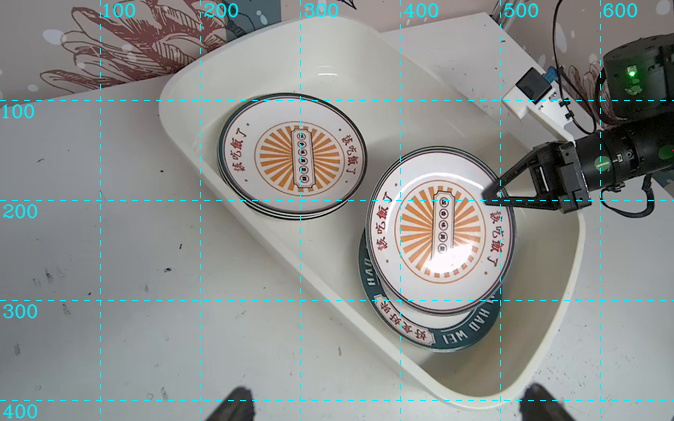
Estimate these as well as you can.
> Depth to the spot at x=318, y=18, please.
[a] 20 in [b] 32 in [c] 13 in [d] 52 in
[a]
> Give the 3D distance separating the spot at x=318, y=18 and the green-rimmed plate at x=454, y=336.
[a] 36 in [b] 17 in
[b]
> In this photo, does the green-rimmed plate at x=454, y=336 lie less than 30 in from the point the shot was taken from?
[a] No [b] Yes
[b]
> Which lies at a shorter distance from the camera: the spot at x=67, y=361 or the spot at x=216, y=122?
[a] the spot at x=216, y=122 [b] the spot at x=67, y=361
[b]
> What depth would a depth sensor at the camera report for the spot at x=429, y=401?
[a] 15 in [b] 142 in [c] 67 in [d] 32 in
[a]
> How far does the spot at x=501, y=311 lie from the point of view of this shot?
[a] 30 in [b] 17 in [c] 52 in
[b]
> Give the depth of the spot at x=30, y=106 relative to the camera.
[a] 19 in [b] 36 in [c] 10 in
[a]
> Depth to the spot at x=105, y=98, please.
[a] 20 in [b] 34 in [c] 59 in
[a]
